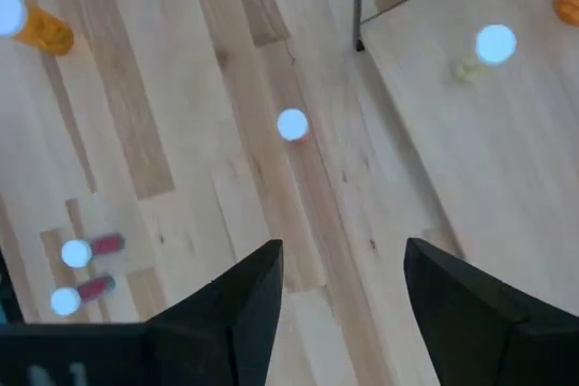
Query: Tell me which way, left or right, the TCP should go for the orange bottle at 14,19.
A) right
B) left
Result: B) left
Query: Horizontal alignment with the round white cap at 495,38 requires moving which way, left or right?
A) right
B) left
Result: A) right
Query: Is the orange bottle at 14,19 still farther away than 100 mm along the line the tool tip is pointing?
A) Yes
B) No
Result: A) Yes
Query: Say the depth of the round white cap at 495,38.
A) 131 mm
B) 849 mm
C) 244 mm
D) 456 mm
Result: C) 244 mm
